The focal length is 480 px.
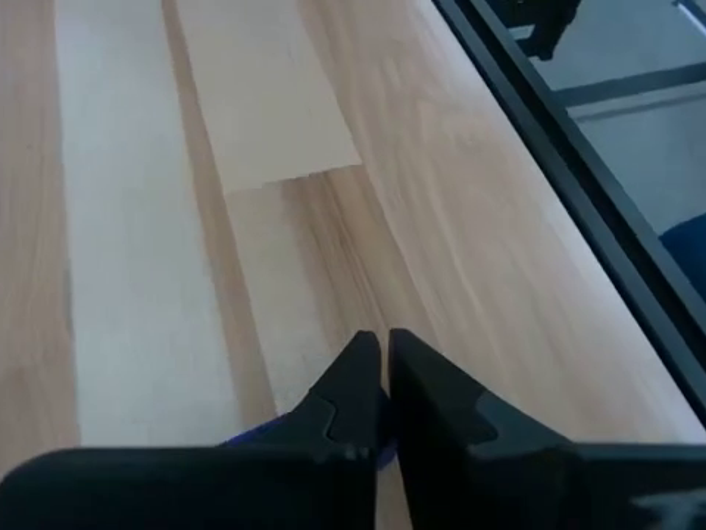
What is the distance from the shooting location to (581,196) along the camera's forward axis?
140 mm

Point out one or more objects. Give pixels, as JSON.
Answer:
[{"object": "blue eraser", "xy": [386, 454]}]

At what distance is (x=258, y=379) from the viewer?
11.1 cm

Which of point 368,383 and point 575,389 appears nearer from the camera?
point 368,383

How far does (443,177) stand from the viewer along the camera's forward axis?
0.466 feet

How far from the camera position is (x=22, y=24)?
0.165 meters

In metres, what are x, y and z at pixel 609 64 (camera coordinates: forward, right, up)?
(1.344, 0.713, 0.559)

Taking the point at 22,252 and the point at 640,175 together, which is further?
the point at 640,175

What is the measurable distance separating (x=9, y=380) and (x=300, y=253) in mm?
75

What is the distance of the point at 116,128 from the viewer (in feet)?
0.474

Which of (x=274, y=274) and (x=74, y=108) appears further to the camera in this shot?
(x=74, y=108)

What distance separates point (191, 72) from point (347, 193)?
7.1 cm

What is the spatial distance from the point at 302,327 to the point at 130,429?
1.77 inches

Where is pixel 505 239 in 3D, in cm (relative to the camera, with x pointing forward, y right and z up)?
(13.3, 4.2, 0.7)

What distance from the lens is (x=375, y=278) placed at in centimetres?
12.5

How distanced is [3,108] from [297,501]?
0.167 metres

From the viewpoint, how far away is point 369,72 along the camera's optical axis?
0.161 metres

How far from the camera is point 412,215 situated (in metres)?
0.135
